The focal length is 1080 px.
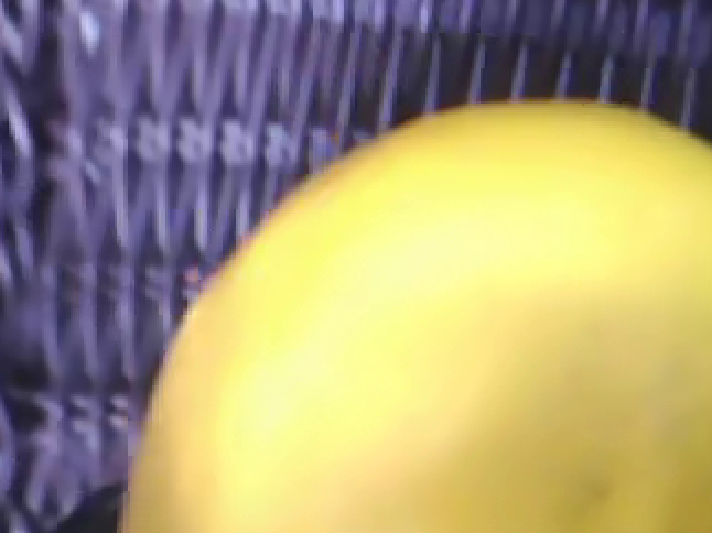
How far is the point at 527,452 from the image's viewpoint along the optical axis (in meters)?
0.09

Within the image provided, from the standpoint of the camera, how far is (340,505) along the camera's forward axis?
0.09m

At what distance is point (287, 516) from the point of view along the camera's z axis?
0.09 metres

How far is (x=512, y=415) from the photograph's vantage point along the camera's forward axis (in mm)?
90

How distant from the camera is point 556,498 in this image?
9.0 centimetres

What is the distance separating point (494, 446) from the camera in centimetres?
8.9
